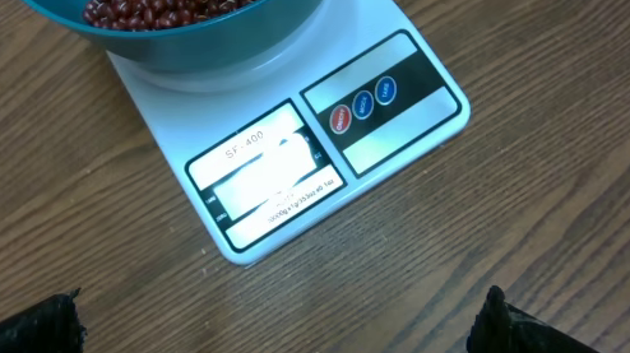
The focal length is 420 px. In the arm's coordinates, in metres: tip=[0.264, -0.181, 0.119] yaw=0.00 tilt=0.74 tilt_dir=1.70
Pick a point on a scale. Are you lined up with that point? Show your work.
Scale: at (295, 161)
Spot straight below the gripper: (309, 304)
Gap right in the image ≈ -0.006 m
Gap up in the image ≈ 0.071 m
Image right, in the arm's axes = (cos(yaw), sin(yaw)) = (cos(0.00), sin(0.00)) = (1.000, 0.000)
Image up, in the arm's axes = (-sin(yaw), cos(yaw)) = (0.000, 1.000)
Move = gap right × image right + gap up × image up = -0.006 × (1.000, 0.000) + 0.071 × (0.000, 1.000) = (-0.006, 0.071) m
Target = tip + move = (0.264, -0.181) + (-0.006, 0.071) = (0.258, -0.110) m
Distance to move = √((-0.006)² + 0.071²) = 0.071 m
Lined up (within 0.02 m)? 0.071 ≥ 0.02, so no
